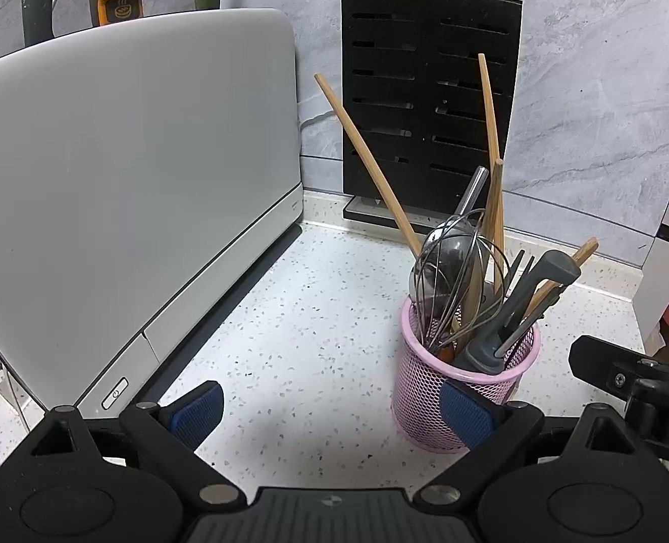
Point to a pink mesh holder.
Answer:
(423,392)

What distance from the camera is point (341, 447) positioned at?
9.97 inches

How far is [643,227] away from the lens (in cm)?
32.9

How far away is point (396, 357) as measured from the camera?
1.058ft

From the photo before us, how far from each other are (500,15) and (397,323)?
1.003 feet

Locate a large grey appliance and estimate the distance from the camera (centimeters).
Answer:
(112, 201), 20.8 centimeters

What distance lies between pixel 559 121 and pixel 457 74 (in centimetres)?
12.7

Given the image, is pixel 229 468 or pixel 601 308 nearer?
pixel 229 468

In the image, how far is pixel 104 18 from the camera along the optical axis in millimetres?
185

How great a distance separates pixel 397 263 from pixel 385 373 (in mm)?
160

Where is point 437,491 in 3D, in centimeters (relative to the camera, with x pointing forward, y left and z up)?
(6.0, -2.0, -4.1)

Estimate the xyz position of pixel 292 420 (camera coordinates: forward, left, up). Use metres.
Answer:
(0.273, 0.032, -0.115)

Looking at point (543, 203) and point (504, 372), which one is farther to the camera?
point (543, 203)

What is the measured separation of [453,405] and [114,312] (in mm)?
225

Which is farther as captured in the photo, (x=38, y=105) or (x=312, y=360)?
(x=312, y=360)

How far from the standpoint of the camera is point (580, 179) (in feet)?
1.12

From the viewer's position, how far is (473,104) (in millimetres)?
302

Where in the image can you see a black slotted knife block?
(428, 105)

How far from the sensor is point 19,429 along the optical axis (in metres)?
0.24

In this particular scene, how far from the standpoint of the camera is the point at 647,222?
324 millimetres

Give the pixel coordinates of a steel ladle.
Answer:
(446,256)
